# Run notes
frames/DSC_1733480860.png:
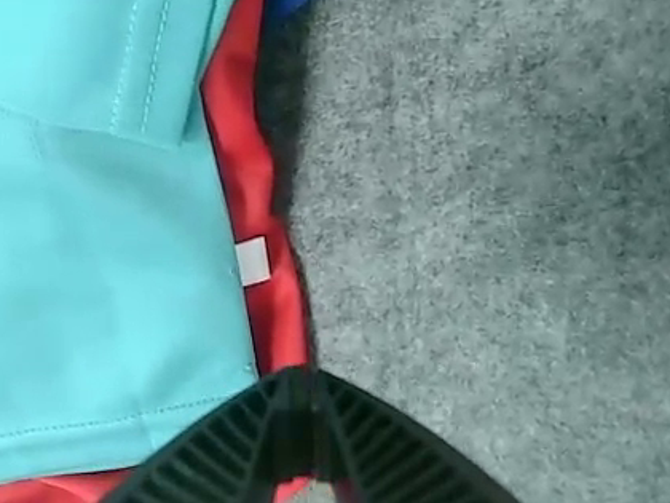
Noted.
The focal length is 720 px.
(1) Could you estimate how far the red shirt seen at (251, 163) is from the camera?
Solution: ~207 millimeters
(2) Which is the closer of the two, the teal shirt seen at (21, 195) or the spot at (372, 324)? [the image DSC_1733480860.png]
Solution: the teal shirt seen at (21, 195)
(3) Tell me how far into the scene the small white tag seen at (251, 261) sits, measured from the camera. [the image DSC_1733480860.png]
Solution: ~216 millimeters
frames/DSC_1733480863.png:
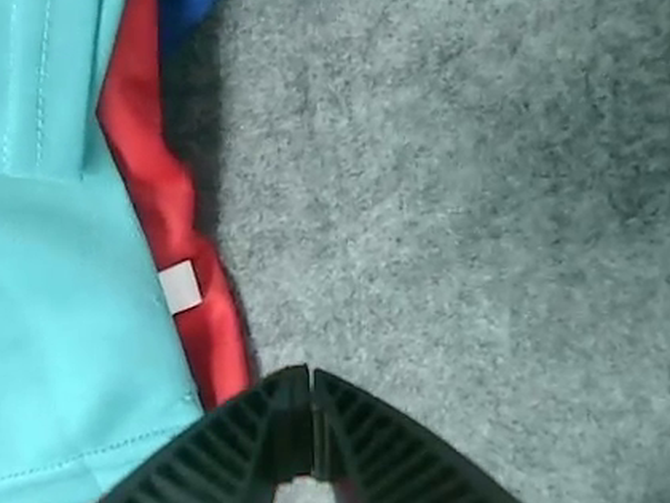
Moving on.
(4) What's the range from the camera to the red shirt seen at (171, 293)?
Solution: ~206 millimeters
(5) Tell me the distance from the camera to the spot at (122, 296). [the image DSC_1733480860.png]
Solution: ~203 millimeters
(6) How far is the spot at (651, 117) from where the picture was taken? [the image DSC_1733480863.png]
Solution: ~189 millimeters
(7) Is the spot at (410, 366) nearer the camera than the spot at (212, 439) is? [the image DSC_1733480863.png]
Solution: no
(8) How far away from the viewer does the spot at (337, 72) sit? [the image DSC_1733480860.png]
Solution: ~224 millimeters
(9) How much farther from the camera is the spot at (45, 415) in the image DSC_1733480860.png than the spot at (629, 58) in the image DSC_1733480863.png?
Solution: 30 millimeters
